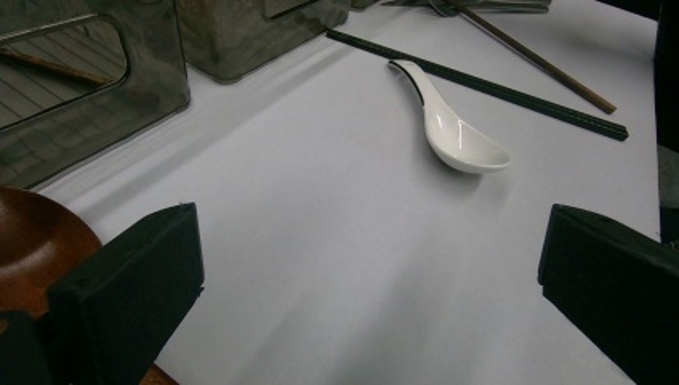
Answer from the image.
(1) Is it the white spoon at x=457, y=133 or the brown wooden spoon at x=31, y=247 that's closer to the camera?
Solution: The brown wooden spoon.
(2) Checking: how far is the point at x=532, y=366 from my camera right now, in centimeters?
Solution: Approx. 14.1cm.
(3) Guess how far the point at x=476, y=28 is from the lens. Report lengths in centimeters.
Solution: Approx. 34.5cm.
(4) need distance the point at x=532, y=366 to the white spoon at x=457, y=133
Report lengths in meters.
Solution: Approx. 0.128m.
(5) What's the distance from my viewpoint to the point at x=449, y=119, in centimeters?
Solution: Approx. 21.7cm.
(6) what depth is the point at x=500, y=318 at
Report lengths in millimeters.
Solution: Approx. 153mm.
